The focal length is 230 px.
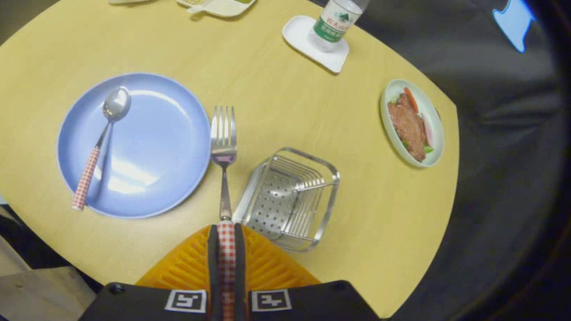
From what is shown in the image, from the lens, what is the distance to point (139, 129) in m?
0.26

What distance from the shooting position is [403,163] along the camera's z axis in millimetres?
411

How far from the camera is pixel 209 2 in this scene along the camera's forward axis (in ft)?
1.11

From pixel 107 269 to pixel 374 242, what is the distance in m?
0.41

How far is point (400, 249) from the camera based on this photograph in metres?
0.38

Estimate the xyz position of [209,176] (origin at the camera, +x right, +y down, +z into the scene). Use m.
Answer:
(-0.097, 0.025, 0.288)

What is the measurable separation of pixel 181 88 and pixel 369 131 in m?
0.32

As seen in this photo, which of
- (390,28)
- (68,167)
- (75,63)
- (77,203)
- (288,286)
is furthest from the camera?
(390,28)

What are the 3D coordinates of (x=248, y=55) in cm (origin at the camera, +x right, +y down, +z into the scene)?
(-5.5, -20.4, 35.3)

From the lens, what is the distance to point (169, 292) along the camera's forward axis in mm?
66

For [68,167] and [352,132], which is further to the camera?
[352,132]

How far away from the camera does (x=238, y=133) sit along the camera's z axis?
0.32 m

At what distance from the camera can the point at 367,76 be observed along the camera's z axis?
43.2cm

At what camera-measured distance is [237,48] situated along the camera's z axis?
0.35 metres

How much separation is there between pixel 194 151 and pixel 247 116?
0.10m

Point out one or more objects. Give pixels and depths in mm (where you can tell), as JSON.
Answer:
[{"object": "spoon", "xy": [100, 146], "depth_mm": 229}, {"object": "holder", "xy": [291, 197], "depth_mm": 318}, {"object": "plate", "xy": [154, 156], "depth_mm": 260}, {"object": "fork", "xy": [224, 156]}]

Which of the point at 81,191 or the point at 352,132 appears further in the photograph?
the point at 352,132

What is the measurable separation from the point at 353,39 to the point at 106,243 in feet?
2.11
